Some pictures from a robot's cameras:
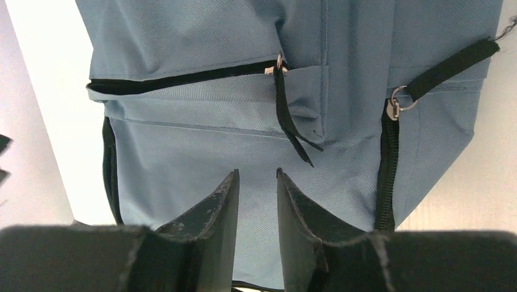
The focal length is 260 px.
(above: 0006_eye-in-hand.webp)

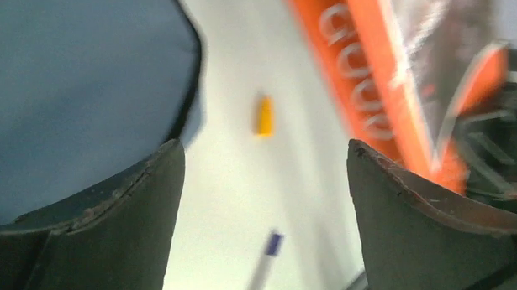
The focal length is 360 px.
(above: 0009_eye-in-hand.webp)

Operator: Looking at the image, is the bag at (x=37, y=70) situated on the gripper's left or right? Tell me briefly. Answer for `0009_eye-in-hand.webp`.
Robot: Going by the photo, left.
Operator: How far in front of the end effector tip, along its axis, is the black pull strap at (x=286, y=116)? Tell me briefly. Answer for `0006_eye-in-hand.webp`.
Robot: Something like 1.6 cm.
